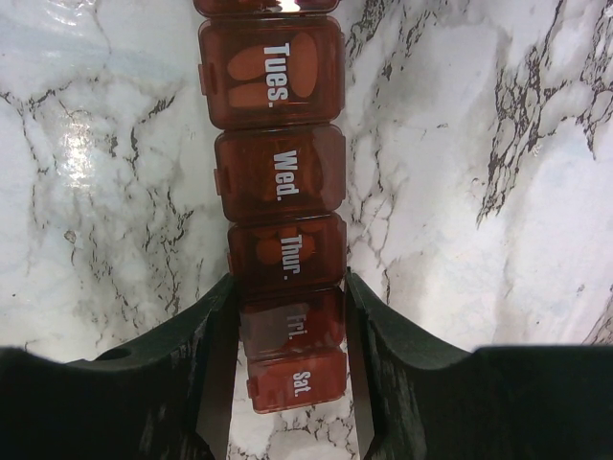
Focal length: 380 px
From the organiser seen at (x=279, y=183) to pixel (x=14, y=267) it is 0.102 m.
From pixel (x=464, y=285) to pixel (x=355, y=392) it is 0.088 m.
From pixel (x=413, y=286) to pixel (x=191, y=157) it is 0.110 m.
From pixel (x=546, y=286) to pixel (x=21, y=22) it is 0.236 m.
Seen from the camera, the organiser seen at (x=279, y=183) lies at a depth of 0.116 m.
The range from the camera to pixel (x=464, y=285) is 0.178 m.
